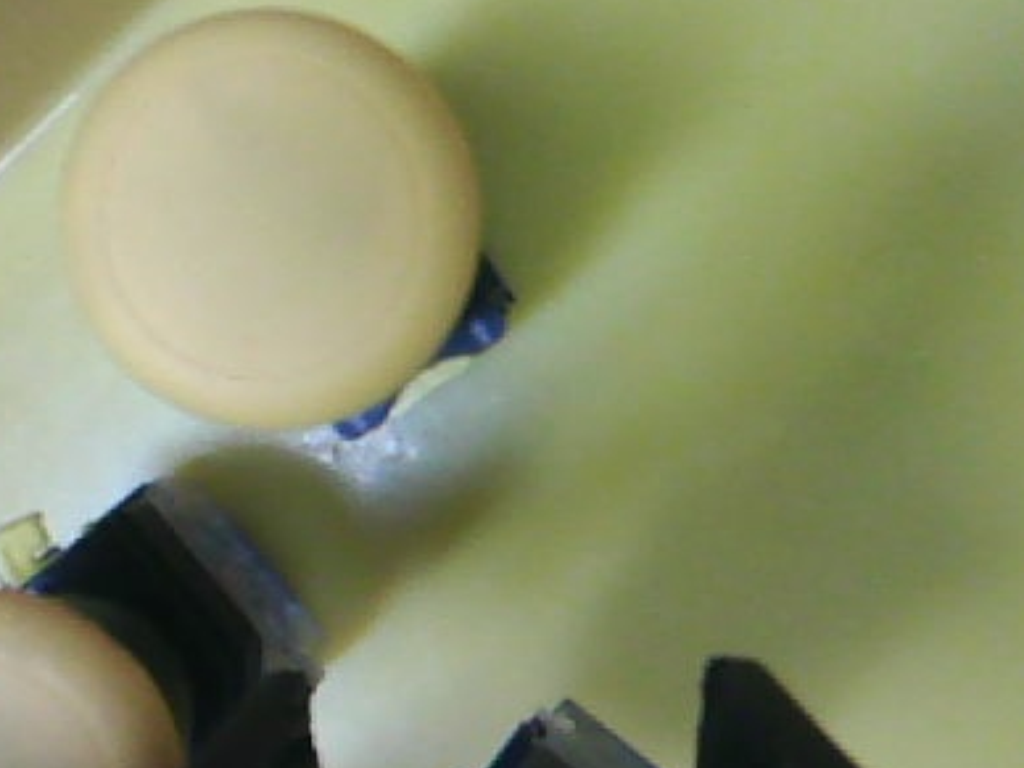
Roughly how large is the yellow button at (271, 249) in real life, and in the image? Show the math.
Actual size ~ 3.9 cm
Opposite edges: (271, 11), (271, 426)
Size in pixels = 426 - 11 = 415 px
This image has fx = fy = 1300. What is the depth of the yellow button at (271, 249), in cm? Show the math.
Depth = focal length * actual size / size in pixels = 1300 * 3.9 / 415 = 12.2 cm
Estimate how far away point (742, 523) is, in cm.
19.4
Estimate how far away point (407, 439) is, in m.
0.194
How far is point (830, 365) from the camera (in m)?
0.192
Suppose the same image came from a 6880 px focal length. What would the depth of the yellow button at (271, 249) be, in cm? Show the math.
Depth = focal length * actual size / size in pixels = 6880 * 3.9 / 415 = 64.7 cm
